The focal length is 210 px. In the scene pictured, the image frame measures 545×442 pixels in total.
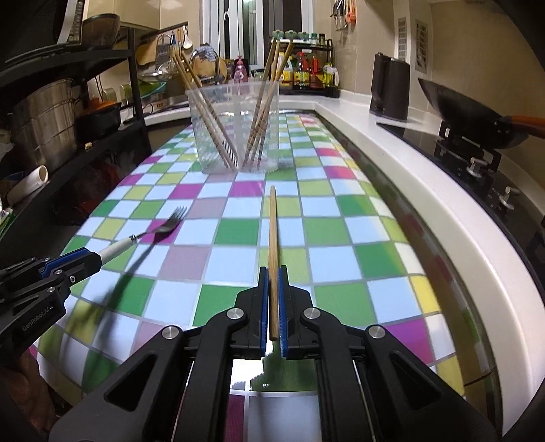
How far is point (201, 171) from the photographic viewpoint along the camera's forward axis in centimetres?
37.0

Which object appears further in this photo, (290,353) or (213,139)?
(213,139)

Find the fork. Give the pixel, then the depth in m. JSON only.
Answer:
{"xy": [166, 228], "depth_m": 0.242}

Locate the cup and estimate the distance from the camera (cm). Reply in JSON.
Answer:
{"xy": [235, 126], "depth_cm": 31.3}

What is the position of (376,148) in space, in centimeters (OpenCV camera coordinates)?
(19.2, -13.7, 33.3)

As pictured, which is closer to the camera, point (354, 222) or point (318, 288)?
point (318, 288)

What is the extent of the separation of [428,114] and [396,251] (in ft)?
3.25

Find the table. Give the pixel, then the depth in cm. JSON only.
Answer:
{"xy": [358, 231], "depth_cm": 23.0}

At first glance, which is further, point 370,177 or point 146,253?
point 370,177

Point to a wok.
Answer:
(470, 116)

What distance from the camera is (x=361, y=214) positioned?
9.94 inches

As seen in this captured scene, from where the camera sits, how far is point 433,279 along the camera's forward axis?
197mm

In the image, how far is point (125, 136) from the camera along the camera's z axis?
678mm

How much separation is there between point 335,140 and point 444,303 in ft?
1.47

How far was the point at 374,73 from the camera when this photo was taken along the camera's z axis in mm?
531

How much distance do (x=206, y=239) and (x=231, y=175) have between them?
159 mm

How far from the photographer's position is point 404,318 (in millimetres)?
141

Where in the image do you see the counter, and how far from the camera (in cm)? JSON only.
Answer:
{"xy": [426, 190], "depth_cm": 21.0}

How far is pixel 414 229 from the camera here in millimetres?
257

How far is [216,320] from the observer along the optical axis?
0.07 m

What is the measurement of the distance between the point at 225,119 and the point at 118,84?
131.3cm

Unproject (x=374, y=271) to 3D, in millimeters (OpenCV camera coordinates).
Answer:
(101, 48, 185)

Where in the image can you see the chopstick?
(273, 238)
